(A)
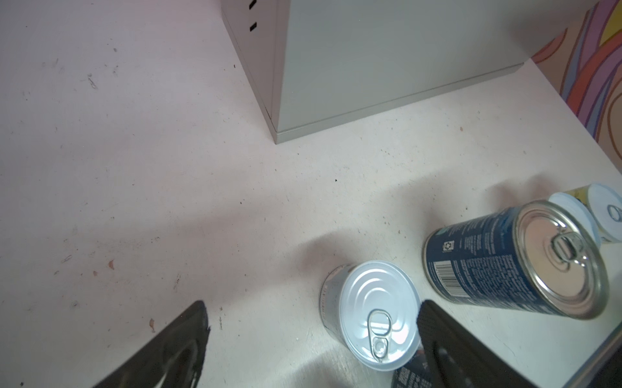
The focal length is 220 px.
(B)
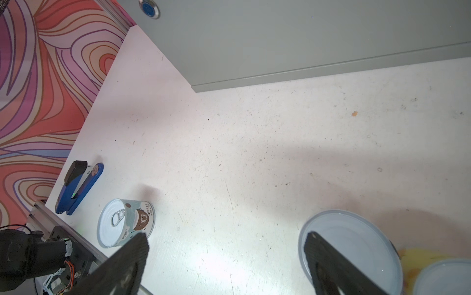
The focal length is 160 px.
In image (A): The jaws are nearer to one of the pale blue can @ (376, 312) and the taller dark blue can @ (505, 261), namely the pale blue can.
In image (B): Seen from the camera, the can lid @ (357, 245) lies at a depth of one hundred forty-six millimetres.
